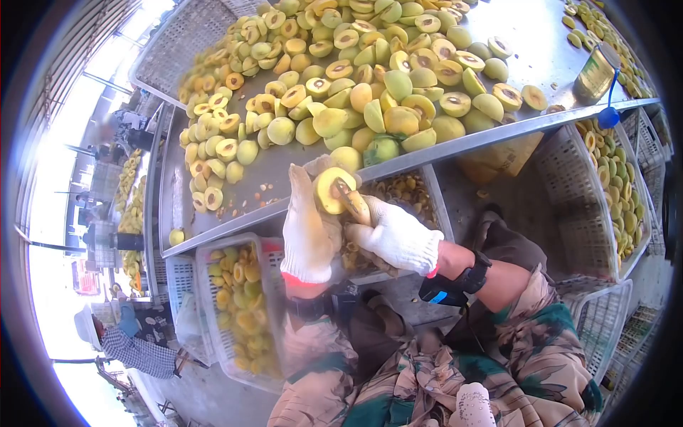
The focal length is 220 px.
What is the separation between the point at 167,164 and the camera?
0.60 m

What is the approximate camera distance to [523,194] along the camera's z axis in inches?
22.50

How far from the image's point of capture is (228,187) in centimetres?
49.7

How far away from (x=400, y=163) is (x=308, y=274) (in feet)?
0.65

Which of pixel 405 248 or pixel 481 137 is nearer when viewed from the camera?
pixel 405 248

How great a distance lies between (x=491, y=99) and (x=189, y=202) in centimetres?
80.0

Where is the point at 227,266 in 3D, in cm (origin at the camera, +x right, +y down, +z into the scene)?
(-42.1, 19.9, 67.1)

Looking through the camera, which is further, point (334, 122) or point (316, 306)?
point (334, 122)

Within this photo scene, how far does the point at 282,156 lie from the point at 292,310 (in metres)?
0.32

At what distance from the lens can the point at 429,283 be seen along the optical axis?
255 millimetres

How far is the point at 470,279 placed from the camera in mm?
213

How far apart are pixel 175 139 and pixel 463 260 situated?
3.131ft

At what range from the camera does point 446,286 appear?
24.3 cm

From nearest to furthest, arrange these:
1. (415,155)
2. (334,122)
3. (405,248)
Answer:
(405,248) → (415,155) → (334,122)

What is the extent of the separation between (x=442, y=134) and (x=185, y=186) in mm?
737

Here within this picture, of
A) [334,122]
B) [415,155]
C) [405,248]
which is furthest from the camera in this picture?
[334,122]

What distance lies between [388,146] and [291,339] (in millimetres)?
321

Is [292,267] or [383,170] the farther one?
[383,170]

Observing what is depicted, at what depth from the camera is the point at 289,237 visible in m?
0.25

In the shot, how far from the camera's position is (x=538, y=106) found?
0.840 ft

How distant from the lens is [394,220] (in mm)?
241

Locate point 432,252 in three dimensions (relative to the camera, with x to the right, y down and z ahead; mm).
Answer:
(91, 44, 217)

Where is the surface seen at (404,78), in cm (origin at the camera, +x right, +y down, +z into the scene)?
(9.6, -21.9, 30.6)
